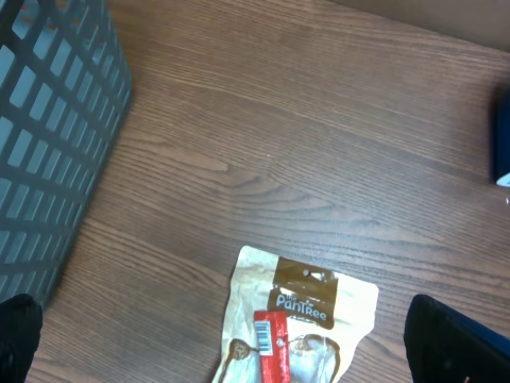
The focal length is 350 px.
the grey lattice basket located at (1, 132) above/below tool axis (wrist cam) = 1 centimeter up
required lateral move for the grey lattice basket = left
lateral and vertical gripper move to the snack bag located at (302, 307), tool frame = 9 centimeters to the right, 19 centimeters down
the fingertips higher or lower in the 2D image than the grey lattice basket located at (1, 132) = lower
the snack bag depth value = 36 centimeters
